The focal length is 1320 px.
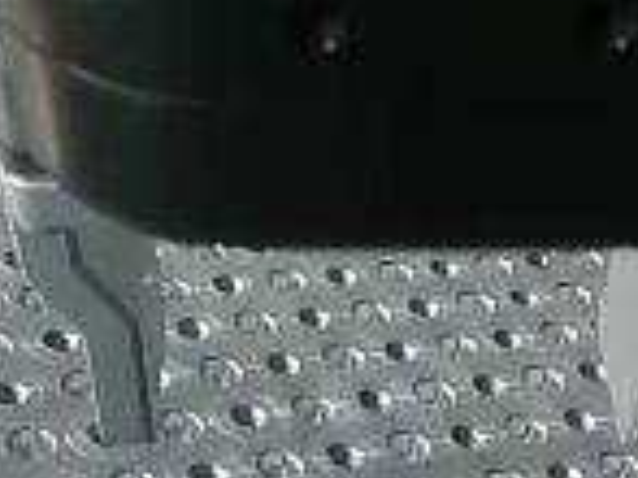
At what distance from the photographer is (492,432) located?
262 mm

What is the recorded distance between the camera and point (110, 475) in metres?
0.226

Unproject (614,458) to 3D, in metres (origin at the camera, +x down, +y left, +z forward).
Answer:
(0.044, -0.060, 0.266)

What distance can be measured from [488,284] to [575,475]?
0.065 m

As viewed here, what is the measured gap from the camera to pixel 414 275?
307 millimetres

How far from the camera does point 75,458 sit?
0.746 ft

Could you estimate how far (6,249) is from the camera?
0.278 metres

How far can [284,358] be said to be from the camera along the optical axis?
26.8 centimetres

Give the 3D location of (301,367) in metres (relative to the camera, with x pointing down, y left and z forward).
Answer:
(0.026, 0.004, 0.266)

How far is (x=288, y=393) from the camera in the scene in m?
0.257

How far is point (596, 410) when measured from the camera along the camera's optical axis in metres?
0.277

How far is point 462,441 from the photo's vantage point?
0.262 metres

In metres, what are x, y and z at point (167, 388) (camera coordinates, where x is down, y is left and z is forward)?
(0.029, 0.029, 0.250)
